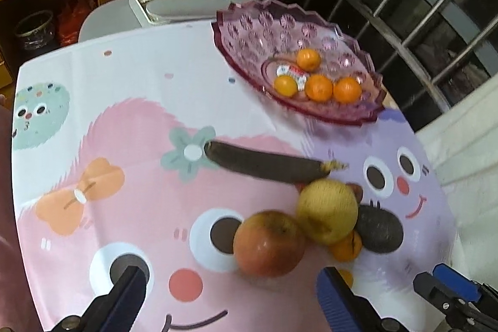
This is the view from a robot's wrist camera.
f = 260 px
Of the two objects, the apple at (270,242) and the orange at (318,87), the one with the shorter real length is the orange.
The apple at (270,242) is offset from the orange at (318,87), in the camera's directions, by 9.5 cm left, 20.5 cm down and 11.6 cm back.
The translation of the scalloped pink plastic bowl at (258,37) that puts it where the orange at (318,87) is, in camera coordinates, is 8.1 cm right, 10.4 cm down and 2.8 cm back.
